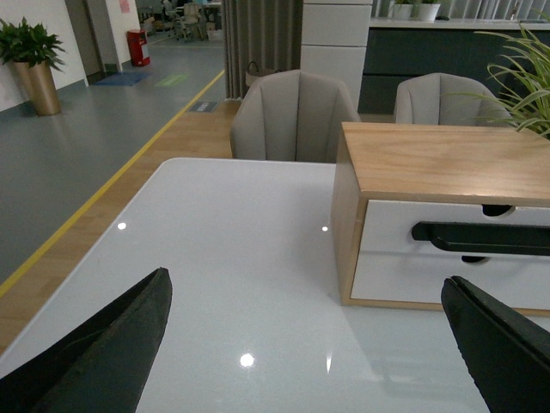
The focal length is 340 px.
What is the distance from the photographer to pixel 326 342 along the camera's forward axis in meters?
0.483

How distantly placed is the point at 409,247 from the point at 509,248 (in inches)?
4.43

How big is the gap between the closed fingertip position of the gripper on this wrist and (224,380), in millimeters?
394

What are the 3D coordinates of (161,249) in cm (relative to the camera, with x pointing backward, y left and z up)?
(-65.6, 21.5, -7.4)

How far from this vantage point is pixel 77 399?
0.203 feet

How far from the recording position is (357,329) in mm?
500

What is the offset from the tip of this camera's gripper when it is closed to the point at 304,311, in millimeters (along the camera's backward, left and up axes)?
(-427, -38, -134)

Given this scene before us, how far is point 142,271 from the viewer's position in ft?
1.990

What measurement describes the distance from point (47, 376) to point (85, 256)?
0.654 metres

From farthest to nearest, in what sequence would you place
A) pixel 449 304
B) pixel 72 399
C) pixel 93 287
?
pixel 93 287 > pixel 449 304 > pixel 72 399

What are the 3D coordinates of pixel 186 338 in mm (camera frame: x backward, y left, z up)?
(-489, 127, -182)

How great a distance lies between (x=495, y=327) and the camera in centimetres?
7.9

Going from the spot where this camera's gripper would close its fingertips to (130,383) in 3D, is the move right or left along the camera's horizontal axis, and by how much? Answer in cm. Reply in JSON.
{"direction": "left", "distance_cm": 4.3}

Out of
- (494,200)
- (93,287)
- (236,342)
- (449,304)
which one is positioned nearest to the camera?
(449,304)

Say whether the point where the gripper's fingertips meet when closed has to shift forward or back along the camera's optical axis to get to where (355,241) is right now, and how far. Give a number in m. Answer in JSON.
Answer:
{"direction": "forward", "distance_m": 0.356}

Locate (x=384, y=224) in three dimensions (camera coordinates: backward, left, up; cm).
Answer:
(-43.6, -14.0, -1.6)

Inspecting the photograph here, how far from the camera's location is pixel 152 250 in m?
0.656

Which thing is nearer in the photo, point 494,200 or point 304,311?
point 494,200

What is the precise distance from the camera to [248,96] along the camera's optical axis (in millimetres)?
1031

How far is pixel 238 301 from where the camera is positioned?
21.62 inches

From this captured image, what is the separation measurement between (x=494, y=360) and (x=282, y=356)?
1.382 feet

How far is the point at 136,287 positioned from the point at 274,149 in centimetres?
105.2

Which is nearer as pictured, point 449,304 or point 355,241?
point 449,304

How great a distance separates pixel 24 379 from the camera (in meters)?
0.060

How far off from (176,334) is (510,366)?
0.484 m

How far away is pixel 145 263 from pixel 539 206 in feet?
1.982

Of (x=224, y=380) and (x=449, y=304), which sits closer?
(x=449, y=304)
